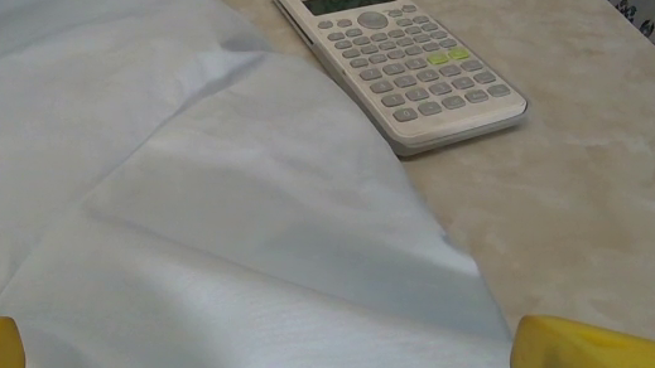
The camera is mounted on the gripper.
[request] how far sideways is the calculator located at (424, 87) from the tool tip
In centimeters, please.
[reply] Around 8.2cm to the right.
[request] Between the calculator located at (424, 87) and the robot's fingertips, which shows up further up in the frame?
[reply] The calculator located at (424, 87) is further up in the frame.
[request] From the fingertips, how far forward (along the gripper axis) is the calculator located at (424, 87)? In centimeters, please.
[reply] Roughly 17.9cm.
